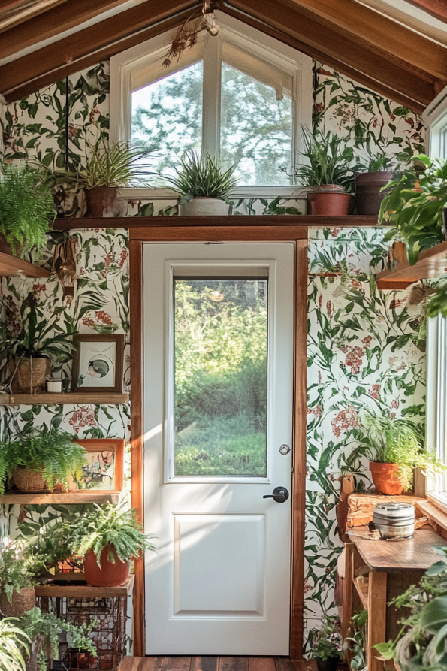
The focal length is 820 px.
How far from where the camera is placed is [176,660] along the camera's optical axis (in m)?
4.26

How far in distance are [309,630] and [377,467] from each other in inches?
37.9

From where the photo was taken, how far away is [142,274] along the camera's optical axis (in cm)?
437

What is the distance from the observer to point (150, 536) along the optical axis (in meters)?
4.33

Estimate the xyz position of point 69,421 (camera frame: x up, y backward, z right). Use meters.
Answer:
(-0.46, -4.35, -0.82)

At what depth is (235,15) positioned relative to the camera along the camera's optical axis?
4.47 metres

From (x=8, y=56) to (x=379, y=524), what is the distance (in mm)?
2786

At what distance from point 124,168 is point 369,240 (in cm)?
133

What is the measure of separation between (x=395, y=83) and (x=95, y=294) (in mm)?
1829

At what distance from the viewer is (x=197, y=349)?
4374 mm

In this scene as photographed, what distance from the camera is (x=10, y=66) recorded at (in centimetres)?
413

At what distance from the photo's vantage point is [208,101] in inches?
177

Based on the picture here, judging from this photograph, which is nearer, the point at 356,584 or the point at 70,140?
the point at 356,584

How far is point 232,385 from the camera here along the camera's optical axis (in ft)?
14.3

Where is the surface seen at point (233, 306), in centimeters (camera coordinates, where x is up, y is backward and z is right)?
(15, -439, 5)

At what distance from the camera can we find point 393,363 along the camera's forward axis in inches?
171

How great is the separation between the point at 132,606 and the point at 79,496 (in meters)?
0.69

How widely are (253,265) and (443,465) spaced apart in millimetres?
1408

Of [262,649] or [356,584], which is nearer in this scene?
[356,584]

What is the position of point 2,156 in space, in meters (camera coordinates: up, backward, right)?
(0.94, -4.42, -1.17)

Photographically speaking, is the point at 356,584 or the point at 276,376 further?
the point at 276,376
